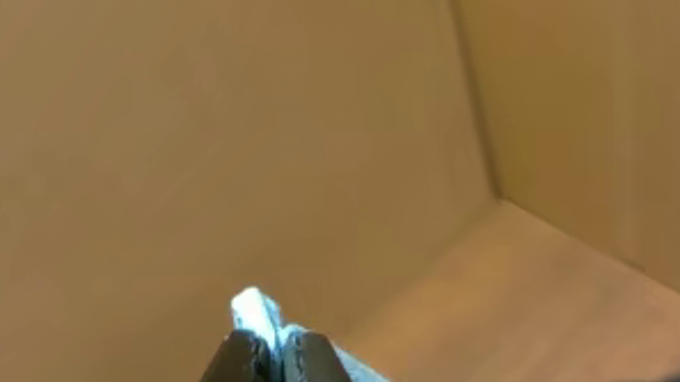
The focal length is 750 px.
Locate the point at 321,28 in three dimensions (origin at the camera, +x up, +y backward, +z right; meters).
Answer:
(0.139, -0.624, -0.016)

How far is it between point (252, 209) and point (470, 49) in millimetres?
269

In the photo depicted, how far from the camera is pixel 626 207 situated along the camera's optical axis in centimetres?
71.2

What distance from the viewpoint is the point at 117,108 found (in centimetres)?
53.1

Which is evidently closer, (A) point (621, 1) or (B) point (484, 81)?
(A) point (621, 1)

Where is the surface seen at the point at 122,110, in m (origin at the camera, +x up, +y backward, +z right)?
(0.059, -0.534, -0.161)

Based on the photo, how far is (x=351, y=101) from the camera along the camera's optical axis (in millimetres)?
681

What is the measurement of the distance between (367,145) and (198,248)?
192mm

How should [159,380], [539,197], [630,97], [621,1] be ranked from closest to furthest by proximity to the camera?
1. [621,1]
2. [630,97]
3. [159,380]
4. [539,197]

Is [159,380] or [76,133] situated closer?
[76,133]

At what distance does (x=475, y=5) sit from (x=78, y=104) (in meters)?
0.376

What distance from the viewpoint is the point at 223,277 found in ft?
2.200

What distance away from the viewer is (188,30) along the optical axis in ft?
1.778

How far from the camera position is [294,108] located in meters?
0.642

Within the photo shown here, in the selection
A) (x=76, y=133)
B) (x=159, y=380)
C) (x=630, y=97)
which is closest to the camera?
(x=76, y=133)

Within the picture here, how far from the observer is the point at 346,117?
68.5 centimetres

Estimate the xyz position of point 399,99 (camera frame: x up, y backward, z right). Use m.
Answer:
(0.089, -0.719, 0.056)

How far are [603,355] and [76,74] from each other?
0.517 meters

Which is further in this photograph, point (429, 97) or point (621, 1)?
point (429, 97)

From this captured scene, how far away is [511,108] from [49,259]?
456 millimetres

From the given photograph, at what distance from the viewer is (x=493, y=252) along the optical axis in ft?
2.687

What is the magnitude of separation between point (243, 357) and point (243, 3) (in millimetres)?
510

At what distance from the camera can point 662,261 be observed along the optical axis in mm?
721
